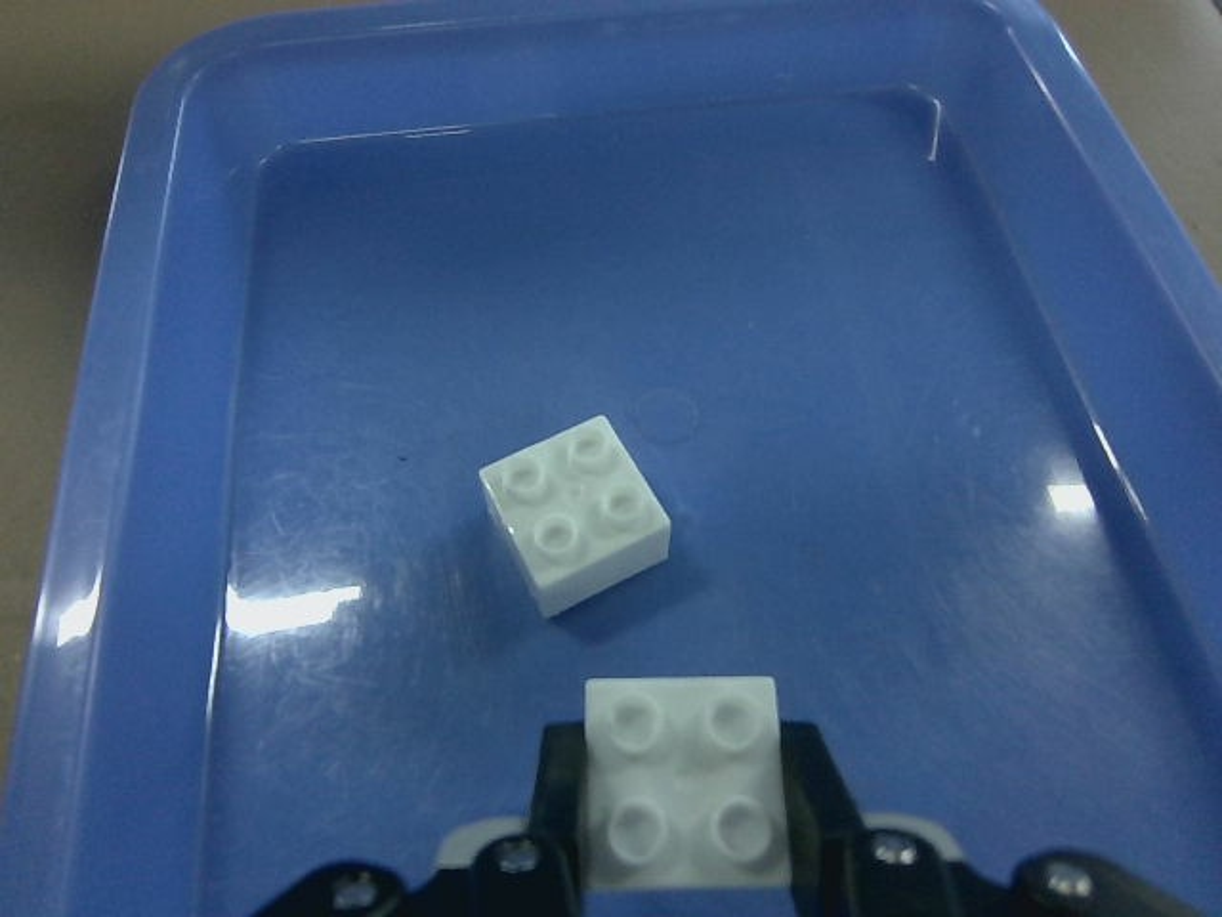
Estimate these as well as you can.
- How wide is the block @ x=583, y=524, so I know how far to open the claw (m)?
- 0.032 metres.
- How far back from the lens is the block @ x=583, y=524 (m)?
- 0.190 metres.
